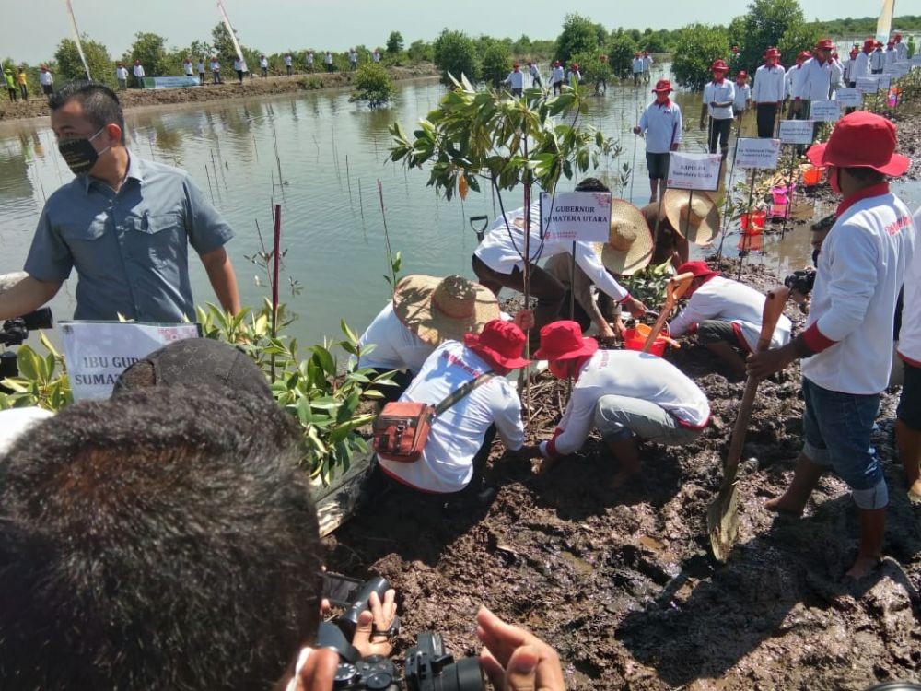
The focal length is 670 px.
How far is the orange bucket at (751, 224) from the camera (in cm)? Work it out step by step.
Endpoints: (754, 209), (754, 235)
Physical size: about 30.0 cm
Apparent size = 235 - 209 = 26 px
Depth = focal length * physical size / apparent size = 670 * 30.0 / 26 = 773.1 cm
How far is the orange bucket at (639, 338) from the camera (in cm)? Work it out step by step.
Endpoints: (622, 333), (668, 344)
Physical size: about 34.3 cm
Apparent size = sqrt((668 - 622)^2 + (344 - 333)^2) = 47 px
Depth = focal length * physical size / apparent size = 670 * 34.3 / 47 = 489.0 cm
